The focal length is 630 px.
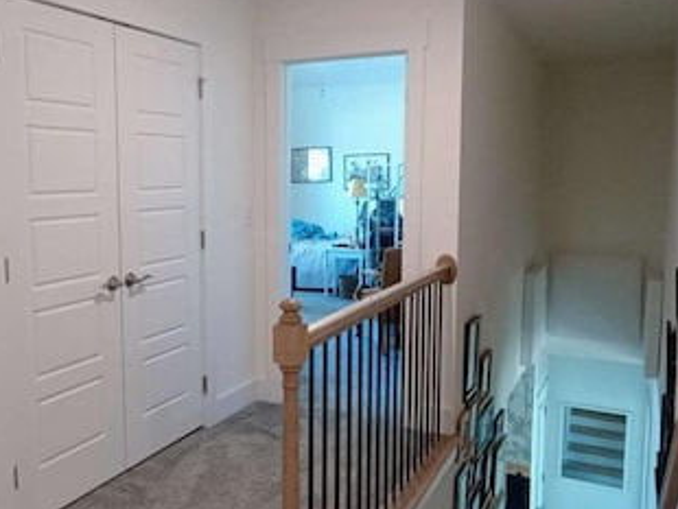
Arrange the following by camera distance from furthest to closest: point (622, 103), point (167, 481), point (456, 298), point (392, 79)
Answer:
point (392, 79)
point (622, 103)
point (456, 298)
point (167, 481)

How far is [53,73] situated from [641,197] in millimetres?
5233

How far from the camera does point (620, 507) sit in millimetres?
6831

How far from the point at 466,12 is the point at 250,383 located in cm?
246

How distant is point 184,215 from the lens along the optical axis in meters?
3.27

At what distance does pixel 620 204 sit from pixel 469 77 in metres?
3.31

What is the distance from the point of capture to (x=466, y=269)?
353 centimetres

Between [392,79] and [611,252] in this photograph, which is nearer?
[611,252]

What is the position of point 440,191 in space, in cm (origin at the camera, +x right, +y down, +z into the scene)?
(52, -34, 334)

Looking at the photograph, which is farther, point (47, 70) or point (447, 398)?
point (447, 398)

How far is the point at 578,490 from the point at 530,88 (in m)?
4.37

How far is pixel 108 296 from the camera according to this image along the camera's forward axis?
2815mm

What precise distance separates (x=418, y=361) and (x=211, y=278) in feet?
3.99

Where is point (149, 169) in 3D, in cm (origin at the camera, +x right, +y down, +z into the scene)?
(-93, -42, 301)

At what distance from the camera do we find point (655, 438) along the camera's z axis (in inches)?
199

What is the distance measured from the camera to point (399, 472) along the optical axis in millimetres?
2959

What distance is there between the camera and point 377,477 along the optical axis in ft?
9.14

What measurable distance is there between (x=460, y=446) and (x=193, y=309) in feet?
5.41

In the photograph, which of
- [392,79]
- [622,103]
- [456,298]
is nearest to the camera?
[456,298]

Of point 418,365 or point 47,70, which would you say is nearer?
point 47,70

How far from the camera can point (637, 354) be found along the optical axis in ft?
19.0

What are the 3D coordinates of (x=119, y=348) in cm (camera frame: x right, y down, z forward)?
(-103, 43, 289)

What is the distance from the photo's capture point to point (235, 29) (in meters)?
3.54
